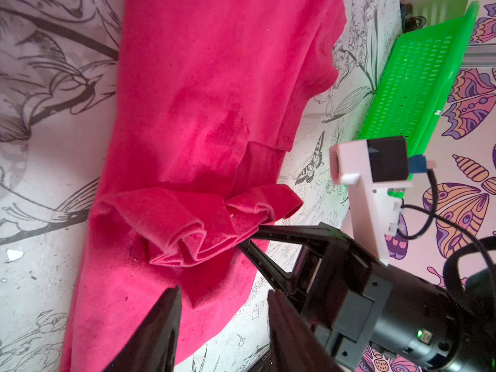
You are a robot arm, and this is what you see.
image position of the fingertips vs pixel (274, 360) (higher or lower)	Higher
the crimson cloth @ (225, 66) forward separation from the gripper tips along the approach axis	9.1 cm
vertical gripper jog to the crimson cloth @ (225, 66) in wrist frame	Up by 9.0 cm
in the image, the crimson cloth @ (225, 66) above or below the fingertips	Above
